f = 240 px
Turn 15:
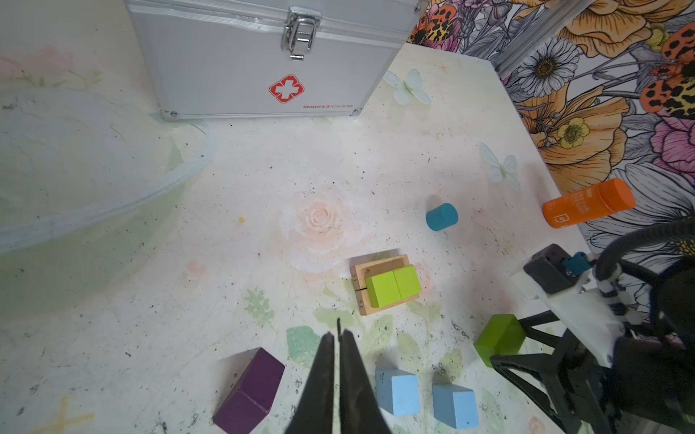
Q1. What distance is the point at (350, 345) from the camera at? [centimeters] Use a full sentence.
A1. The distance from the camera to the point at (350, 345) is 8 cm.

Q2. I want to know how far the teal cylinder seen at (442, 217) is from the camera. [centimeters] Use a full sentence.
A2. The camera is separated from the teal cylinder seen at (442, 217) by 33 cm.

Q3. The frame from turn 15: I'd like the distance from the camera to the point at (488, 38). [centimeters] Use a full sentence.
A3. The point at (488, 38) sits 59 cm from the camera.

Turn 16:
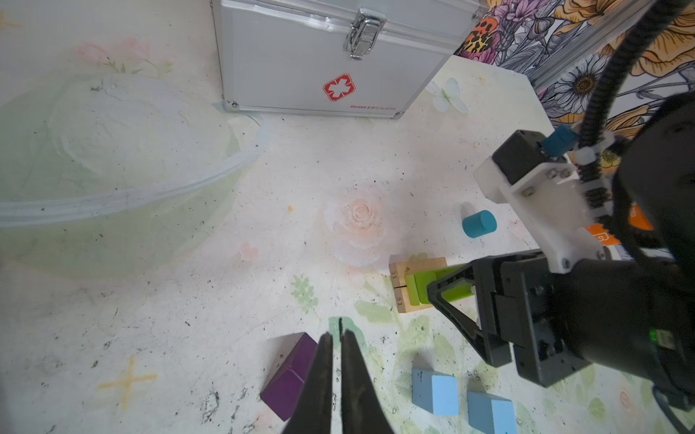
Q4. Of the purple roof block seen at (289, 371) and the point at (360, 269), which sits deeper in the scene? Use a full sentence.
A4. Between the purple roof block seen at (289, 371) and the point at (360, 269), the more distant from the lens is the point at (360, 269).

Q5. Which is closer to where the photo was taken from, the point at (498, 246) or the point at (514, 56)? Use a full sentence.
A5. Of the two, the point at (498, 246) and the point at (514, 56), the one nearest the camera is the point at (498, 246).

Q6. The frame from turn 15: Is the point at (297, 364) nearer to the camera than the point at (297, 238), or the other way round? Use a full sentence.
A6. In the comparison between the point at (297, 238) and the point at (297, 364), the closer to the camera is the point at (297, 364).

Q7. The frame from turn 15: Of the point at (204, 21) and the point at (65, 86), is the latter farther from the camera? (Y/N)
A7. Y

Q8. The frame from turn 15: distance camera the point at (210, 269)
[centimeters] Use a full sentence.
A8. The camera is separated from the point at (210, 269) by 23 cm.

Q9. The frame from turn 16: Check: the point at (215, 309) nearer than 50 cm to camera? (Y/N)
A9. Y

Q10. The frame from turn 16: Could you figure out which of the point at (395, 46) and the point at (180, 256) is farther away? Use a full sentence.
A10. Seen from the camera, of the point at (395, 46) and the point at (180, 256) the further one is the point at (395, 46).

